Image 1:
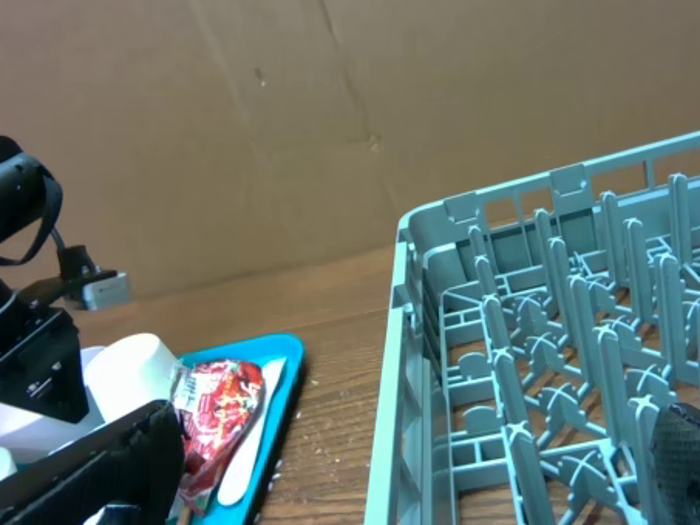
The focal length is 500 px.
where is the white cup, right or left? Left
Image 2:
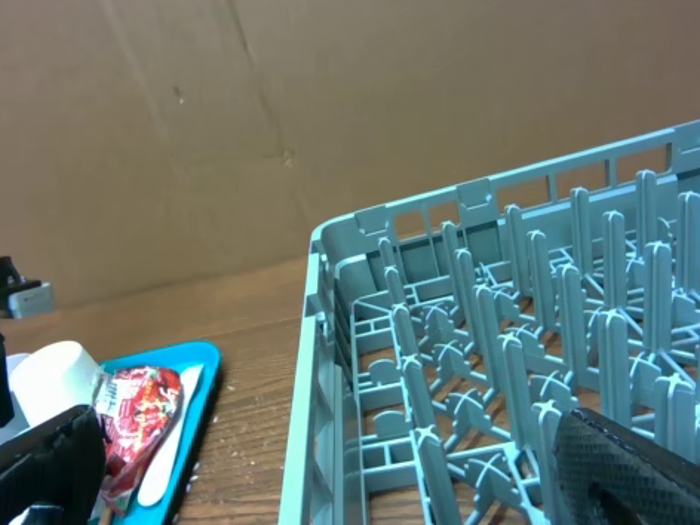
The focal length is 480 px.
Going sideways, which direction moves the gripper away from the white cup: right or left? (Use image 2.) Right
